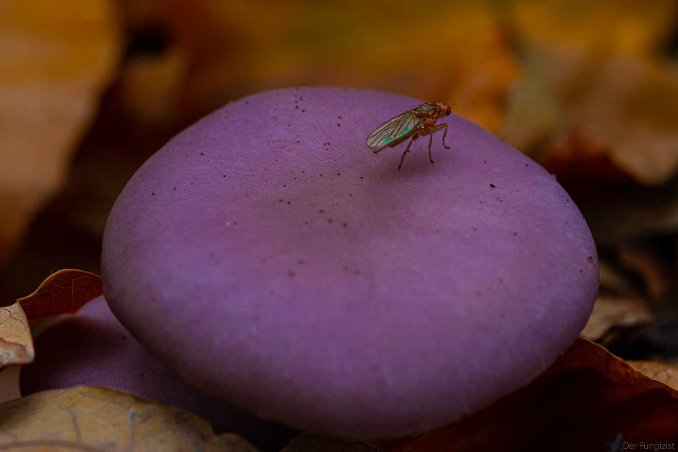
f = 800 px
* **pixel (18, 347) observed depth (cm):** 7.6
* **estimated depth of the purple mushroom cap @ (346, 263) (cm):** 7.2
* **the small fly z-depth (cm):** 8.2
* **pixel (411, 303) z distance from camera (cm):** 6.9
* **range the purple mushroom cap @ (346, 263) to the small fly @ (410, 128) (cm):** 1.8
* **distance camera to pixel (253, 265) (cm):** 7.1
* **pixel (387, 333) depth from viewpoint (cm):** 6.8
